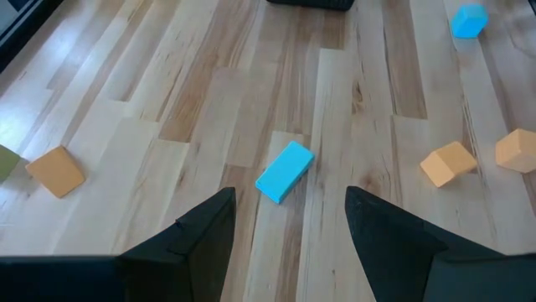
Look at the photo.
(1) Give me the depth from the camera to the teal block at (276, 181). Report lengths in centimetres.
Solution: 26 centimetres
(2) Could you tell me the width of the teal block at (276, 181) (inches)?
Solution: 1 inch
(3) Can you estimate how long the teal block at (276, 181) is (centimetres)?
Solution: 6 centimetres
